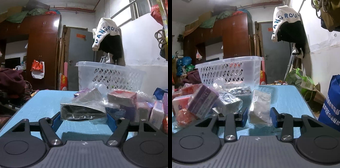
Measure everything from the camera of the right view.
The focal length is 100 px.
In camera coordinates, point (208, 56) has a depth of 123.4 inches.
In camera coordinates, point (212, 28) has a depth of 94.0 inches.
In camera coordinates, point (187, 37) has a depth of 102.8 inches.
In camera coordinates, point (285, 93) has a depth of 12.9 inches.
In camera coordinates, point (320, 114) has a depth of 19.0 inches.
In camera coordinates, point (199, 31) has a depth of 97.7 inches.
